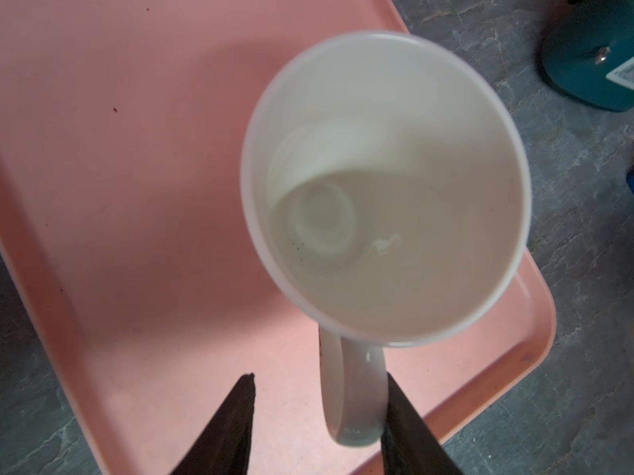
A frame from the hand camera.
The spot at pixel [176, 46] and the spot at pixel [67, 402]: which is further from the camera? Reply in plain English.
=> Of the spot at pixel [176, 46] and the spot at pixel [67, 402], the camera is farther from the spot at pixel [176, 46].
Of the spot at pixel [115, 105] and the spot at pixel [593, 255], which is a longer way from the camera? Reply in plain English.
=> Of the pair the spot at pixel [115, 105] and the spot at pixel [593, 255], the one farther out is the spot at pixel [593, 255].
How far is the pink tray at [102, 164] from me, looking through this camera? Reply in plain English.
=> The camera sees the pink tray at [102, 164] at a depth of 158mm.
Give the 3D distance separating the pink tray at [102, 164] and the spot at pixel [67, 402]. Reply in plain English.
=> The distance separating the pink tray at [102, 164] and the spot at pixel [67, 402] is roughly 126mm.
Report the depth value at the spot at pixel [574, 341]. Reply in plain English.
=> The distance between the lens and the spot at pixel [574, 341] is 193mm.
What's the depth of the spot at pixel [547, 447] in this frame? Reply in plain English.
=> Looking through the camera, the spot at pixel [547, 447] is about 181mm away.
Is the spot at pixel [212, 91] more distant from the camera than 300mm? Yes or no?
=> No.
